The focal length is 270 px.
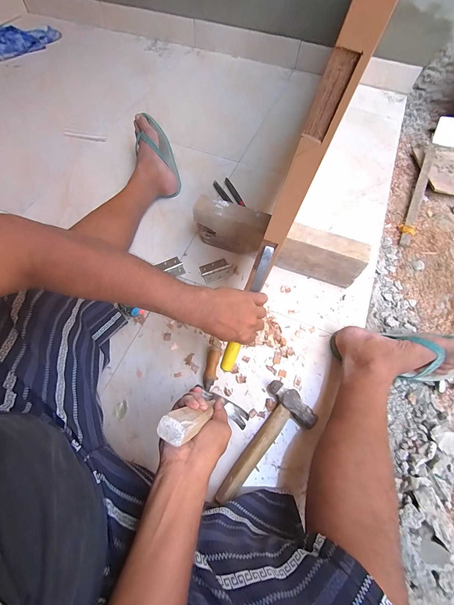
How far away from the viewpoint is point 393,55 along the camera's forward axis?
3.439 ft

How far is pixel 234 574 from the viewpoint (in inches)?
13.29

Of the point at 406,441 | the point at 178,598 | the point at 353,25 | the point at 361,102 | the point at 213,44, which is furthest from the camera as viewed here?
the point at 213,44

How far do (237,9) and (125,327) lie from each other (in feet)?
4.539

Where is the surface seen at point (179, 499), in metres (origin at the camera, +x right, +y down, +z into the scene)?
(-0.057, 0.234, 0.330)

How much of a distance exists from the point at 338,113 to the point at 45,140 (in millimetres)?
1084

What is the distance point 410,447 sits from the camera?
0.550 metres

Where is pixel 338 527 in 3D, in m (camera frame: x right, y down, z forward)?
(0.146, 0.295, 0.371)

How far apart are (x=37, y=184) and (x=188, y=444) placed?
3.056ft

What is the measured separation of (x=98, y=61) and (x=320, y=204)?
1203 millimetres

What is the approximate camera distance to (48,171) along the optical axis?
87.3 cm

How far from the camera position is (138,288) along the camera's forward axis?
0.367 meters

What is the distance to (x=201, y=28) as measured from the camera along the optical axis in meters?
1.219

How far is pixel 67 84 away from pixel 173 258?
1.008m

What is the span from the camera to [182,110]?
3.383ft

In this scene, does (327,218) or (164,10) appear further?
(164,10)

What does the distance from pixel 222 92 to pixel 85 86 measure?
1.812 ft

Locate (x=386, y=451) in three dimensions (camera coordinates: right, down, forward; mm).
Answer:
(245, 228, 434)

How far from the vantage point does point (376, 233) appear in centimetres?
82.4

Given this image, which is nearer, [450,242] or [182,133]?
[450,242]

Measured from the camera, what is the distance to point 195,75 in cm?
114.5

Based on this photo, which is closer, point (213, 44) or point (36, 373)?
point (36, 373)

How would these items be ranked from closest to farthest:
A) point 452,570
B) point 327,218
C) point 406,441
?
point 452,570, point 406,441, point 327,218
